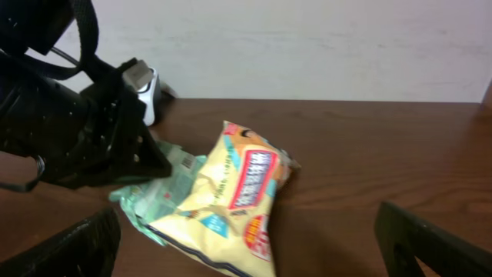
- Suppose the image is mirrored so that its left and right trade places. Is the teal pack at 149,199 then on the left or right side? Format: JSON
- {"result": "right"}
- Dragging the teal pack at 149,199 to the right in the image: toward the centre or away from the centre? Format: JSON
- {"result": "toward the centre"}
